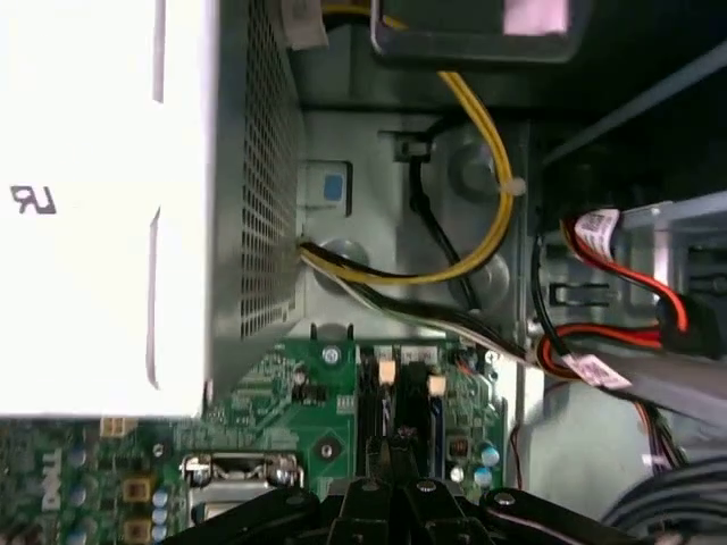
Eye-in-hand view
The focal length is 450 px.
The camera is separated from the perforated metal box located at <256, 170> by 0.091m.
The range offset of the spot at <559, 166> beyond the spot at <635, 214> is 0.052m.
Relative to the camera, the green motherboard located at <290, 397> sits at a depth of 0.203m.
